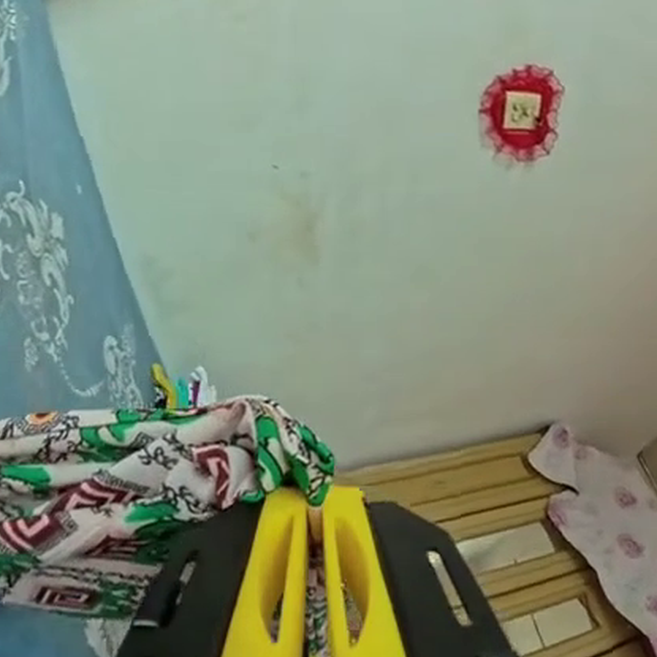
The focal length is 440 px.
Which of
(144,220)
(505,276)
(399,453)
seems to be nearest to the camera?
(144,220)

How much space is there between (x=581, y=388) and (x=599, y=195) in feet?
4.072

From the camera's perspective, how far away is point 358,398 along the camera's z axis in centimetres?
208.7

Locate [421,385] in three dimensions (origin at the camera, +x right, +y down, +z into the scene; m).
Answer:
(0.449, 0.259, 2.133)

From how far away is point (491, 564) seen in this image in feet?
6.207

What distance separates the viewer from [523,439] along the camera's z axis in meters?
2.502

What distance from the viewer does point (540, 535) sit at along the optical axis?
200.6cm

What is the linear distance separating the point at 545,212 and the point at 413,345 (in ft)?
2.582

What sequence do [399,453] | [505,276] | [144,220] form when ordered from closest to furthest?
[144,220] < [505,276] < [399,453]

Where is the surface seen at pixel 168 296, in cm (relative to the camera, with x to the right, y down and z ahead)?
(-54.7, -13.3, 154.0)

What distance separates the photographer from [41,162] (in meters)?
0.862

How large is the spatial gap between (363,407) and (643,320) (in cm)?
163.9

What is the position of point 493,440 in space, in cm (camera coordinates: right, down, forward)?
(100.2, 62.5, 254.5)

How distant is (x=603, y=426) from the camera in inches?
109.53

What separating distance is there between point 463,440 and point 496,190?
1482mm

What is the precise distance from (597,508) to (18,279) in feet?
8.730

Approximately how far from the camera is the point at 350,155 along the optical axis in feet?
4.695

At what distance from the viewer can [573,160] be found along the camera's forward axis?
1569 mm

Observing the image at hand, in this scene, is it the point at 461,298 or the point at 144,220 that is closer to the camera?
the point at 144,220

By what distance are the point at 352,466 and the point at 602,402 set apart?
1699mm

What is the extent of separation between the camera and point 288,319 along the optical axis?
1.741 m

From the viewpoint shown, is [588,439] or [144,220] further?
[588,439]
